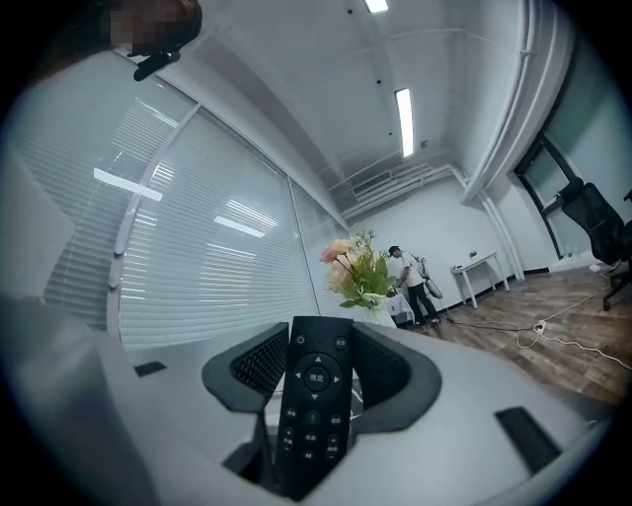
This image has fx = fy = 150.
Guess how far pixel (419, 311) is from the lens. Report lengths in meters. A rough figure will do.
2.47 m
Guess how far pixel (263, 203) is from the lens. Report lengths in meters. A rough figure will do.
1.01 m
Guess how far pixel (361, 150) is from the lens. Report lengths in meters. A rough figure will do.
2.51 m
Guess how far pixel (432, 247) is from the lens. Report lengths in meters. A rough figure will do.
2.66 m
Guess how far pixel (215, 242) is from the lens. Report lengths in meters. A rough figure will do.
0.59 m
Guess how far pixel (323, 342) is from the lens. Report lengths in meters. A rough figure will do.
0.09 m
